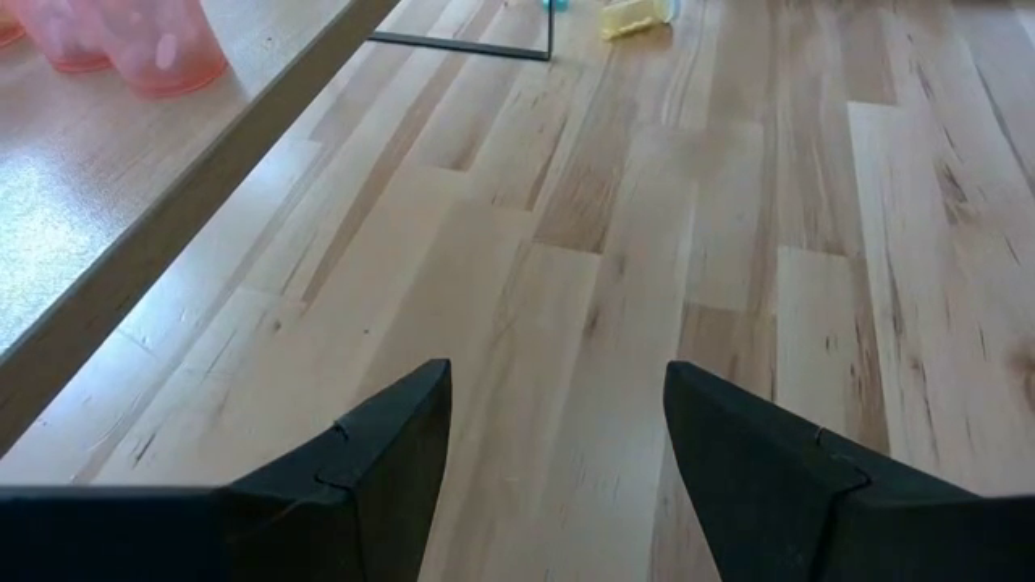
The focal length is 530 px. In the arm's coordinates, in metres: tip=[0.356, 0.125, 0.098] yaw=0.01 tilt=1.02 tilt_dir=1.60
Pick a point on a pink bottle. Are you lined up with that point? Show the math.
Pink bottle: pixel (156, 37)
Spot straight below the gripper: (562, 525)
Error right in the image ≈ -0.088 m
Error up in the image ≈ 0.063 m
Image right, in the arm's axes = (cos(yaw), sin(yaw)) = (cos(0.01), sin(0.01)) = (1.000, 0.010)
Image up, in the arm's axes = (-sin(yaw), cos(yaw)) = (-0.010, 1.000)
Move = error right * image right + error up * image up = -0.088 * (1.000, 0.010) + 0.063 * (-0.010, 1.000) = (-0.089, 0.062) m
Target = tip + move = (0.356, 0.125) + (-0.089, 0.062) = (0.267, 0.187) m
Length of the move = sqrt((-0.089)^2 + 0.062^2) = 0.108 m
Lined up (within 0.02 m)? 0.108 >= 0.02, so no
